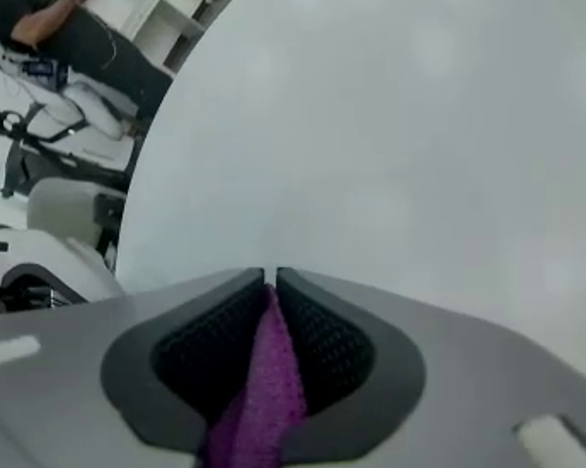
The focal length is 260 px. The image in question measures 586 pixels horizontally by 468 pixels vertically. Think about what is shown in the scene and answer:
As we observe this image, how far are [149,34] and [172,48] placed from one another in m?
0.315

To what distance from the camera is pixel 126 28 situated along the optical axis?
159.6cm

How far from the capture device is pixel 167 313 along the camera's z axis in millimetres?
76

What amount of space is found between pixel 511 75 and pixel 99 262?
0.228 m

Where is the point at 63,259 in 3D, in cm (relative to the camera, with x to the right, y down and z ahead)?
(-13.3, 2.5, 12.6)

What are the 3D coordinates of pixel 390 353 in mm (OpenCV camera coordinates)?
(24, 31, 66)

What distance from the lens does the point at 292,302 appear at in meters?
0.107

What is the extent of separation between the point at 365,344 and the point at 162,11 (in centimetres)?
304.1

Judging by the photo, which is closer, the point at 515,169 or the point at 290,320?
the point at 515,169

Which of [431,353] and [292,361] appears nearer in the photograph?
[431,353]

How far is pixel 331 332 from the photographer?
0.290ft

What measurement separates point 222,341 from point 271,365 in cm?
2.3

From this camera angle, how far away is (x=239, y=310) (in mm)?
101

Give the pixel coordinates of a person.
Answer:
(41, 43)

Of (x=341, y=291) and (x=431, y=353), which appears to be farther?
(x=341, y=291)

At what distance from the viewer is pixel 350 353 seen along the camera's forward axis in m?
0.081

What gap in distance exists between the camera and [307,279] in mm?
106

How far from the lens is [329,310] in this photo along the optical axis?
8.5 centimetres
